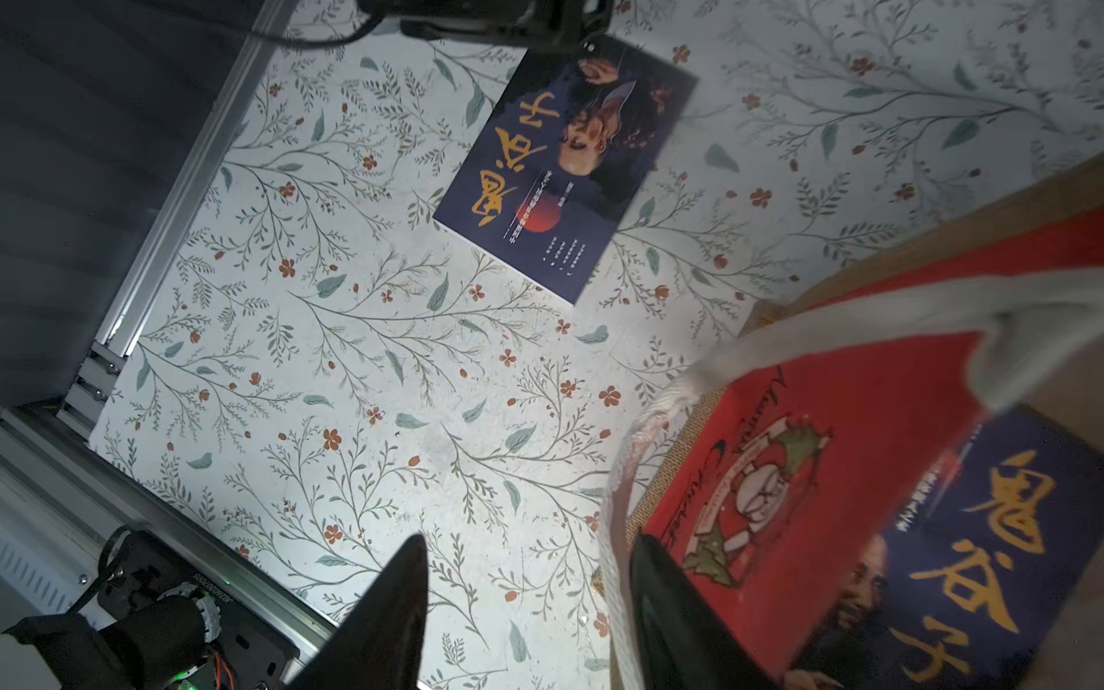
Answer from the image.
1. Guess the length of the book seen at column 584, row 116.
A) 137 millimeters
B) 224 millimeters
B) 224 millimeters
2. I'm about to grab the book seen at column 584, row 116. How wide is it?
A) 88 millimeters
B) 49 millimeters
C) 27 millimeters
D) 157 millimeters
D) 157 millimeters
